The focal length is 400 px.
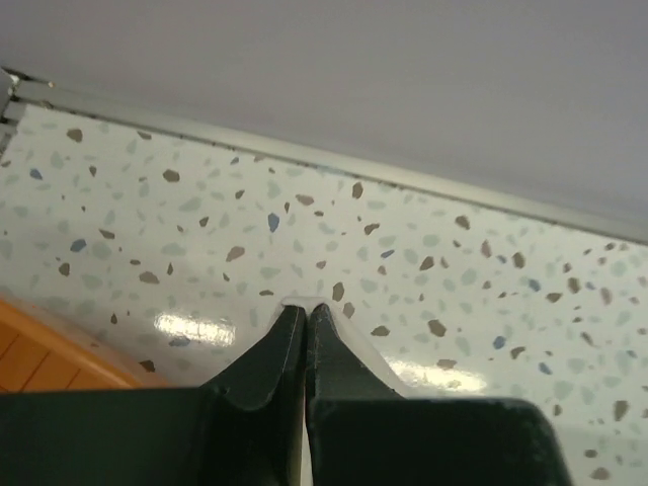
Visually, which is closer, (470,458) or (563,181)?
(470,458)

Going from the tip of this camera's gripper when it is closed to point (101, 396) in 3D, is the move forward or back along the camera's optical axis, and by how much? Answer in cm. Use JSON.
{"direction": "back", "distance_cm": 11.5}

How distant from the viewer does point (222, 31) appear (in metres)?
0.325

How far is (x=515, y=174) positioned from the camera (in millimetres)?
443

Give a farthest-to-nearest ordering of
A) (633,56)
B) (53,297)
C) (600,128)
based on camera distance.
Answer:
(53,297) → (600,128) → (633,56)

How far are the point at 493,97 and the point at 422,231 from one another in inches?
6.35

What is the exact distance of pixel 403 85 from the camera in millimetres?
345

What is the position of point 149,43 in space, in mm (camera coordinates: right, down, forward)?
(-164, -184, 354)

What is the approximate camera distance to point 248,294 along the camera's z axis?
40.7cm

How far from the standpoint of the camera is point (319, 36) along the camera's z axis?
1.024ft

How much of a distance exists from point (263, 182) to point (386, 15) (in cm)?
21.9

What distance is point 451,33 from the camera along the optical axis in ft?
0.940

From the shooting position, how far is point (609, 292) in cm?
45.6

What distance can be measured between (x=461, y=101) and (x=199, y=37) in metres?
0.235

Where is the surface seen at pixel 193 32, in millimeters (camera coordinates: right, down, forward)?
(-116, -182, 333)

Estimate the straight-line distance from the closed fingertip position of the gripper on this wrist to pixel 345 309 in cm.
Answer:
27.1

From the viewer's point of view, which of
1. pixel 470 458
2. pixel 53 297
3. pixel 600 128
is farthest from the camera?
pixel 53 297

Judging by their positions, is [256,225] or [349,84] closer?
[349,84]

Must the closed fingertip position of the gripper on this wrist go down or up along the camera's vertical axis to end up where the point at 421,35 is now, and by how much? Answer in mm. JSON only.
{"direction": "up", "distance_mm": 182}

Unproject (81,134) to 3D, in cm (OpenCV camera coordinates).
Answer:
(-27.7, -12.5, 43.4)

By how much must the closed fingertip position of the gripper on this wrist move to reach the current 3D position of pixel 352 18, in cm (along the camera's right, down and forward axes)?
(2.5, -19.3, 14.2)

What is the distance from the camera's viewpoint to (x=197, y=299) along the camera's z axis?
40.0 centimetres

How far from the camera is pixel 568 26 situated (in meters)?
0.263

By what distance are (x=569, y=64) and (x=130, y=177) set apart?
1.389 feet

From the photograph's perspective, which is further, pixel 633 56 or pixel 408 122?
pixel 408 122

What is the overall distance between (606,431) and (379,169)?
374 mm

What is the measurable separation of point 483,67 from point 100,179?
1.286 feet
